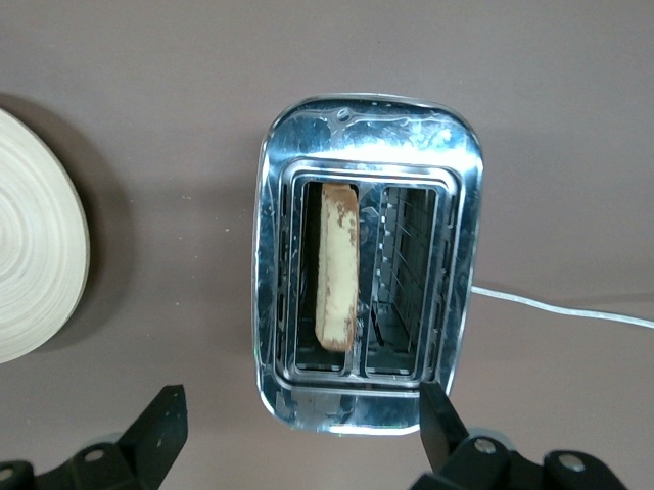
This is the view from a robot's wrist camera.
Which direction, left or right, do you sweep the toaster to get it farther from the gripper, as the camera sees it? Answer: Right.
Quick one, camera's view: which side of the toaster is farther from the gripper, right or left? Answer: Right.
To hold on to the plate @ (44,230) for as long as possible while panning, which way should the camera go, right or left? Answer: Left.
